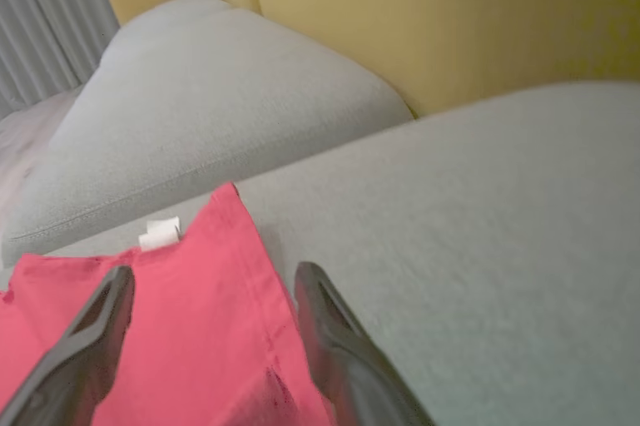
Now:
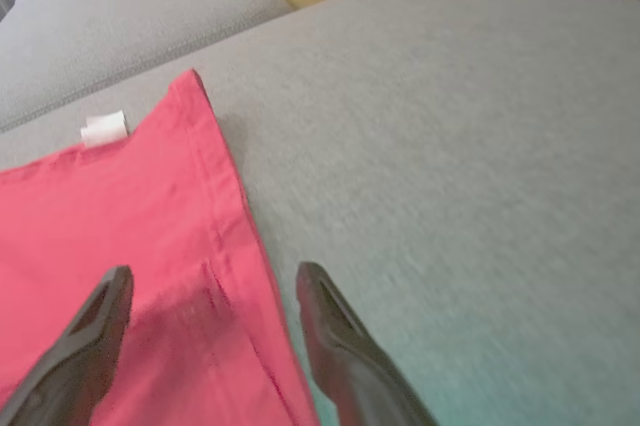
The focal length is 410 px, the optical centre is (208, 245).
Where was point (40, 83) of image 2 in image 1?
[123, 170]
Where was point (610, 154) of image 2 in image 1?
out of view
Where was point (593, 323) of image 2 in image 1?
out of view
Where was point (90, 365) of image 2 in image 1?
on the gripper
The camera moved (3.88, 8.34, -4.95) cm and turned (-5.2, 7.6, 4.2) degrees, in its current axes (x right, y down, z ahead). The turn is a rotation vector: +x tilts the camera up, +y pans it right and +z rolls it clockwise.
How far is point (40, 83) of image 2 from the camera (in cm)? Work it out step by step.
Match in image 1: (123, 170)
Lens distortion: small
With the camera's turn undone = (123, 170) rotated by (5.2, -7.6, -4.2) degrees = (55, 136)
Disparity in y = 136 - 83 = 53 px
Pixels from centre = 136 - 245 = -109 px
Depth = (focal length × move down - pixels from centre × move ahead) / disparity = (410 × 8.34 - (-109) × (-4.95)) / 53 = (3419.4 - 539.55) / 53 = 2879.85 / 53 = 54.3 cm
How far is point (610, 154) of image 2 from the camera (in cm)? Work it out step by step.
Match in image 1: out of view, so can't triangulate
Estimated depth ≈ 14.3 cm
